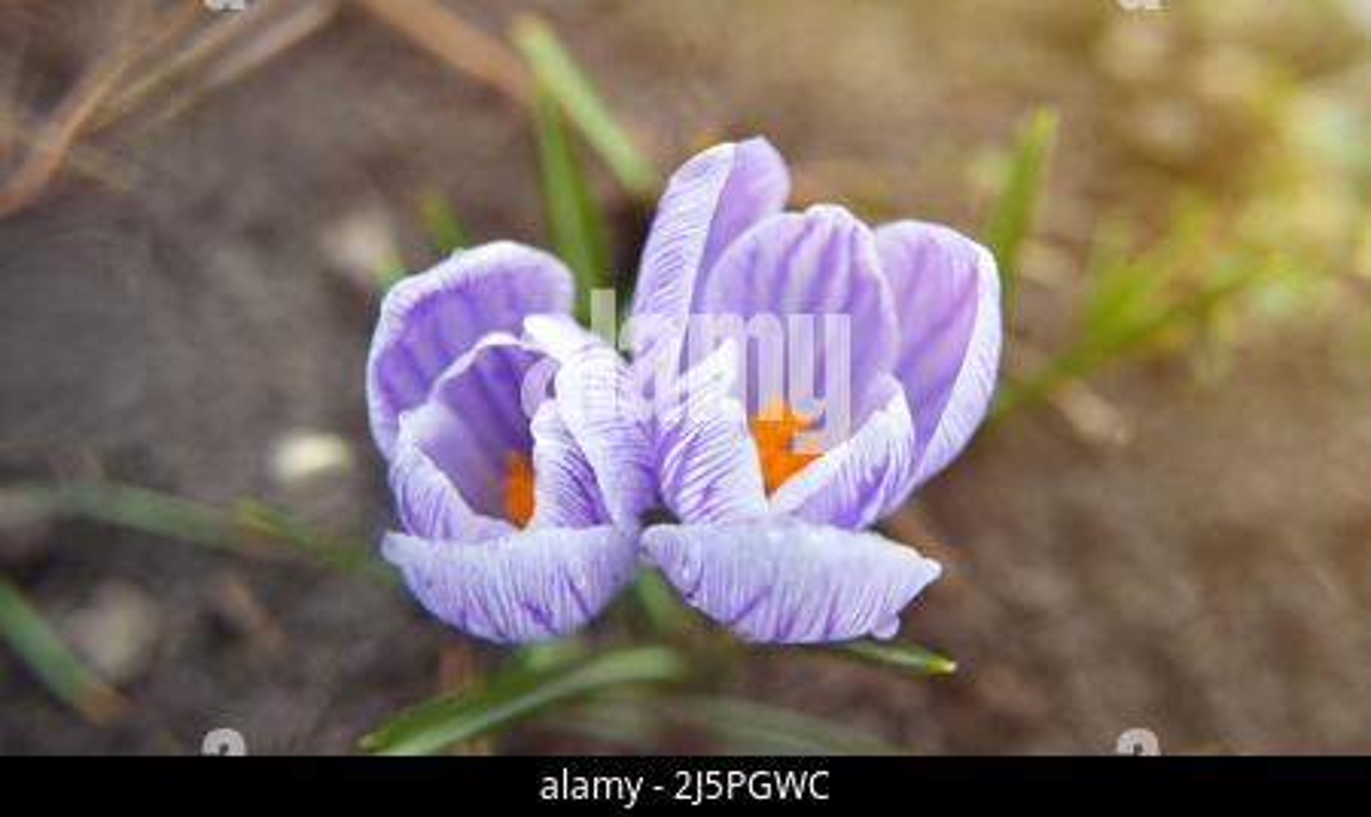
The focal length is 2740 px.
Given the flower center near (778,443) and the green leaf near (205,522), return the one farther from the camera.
the green leaf
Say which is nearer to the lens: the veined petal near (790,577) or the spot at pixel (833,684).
the veined petal near (790,577)
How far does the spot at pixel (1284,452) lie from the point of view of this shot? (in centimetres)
41.1 cm
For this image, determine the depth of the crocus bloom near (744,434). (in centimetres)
30.2 cm
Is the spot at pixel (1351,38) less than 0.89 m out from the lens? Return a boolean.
true
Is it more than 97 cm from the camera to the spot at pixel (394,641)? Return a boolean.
false
